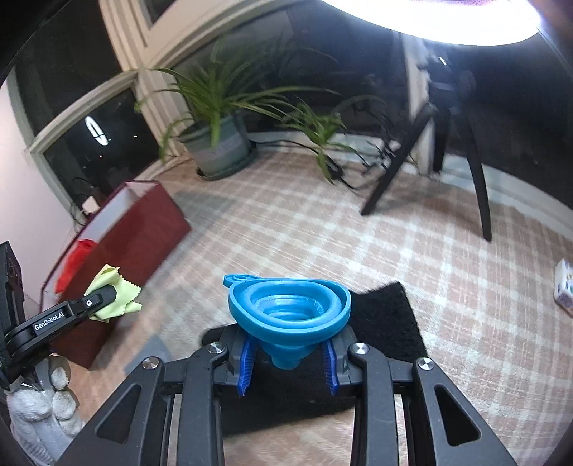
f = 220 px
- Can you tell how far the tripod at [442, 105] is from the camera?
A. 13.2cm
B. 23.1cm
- A.
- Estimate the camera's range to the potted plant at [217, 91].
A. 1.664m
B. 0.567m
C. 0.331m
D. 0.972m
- C.
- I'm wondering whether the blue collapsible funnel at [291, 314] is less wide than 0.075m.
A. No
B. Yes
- B.
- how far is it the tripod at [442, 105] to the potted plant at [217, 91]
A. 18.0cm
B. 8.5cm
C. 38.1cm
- C.
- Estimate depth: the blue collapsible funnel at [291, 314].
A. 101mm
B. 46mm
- A.
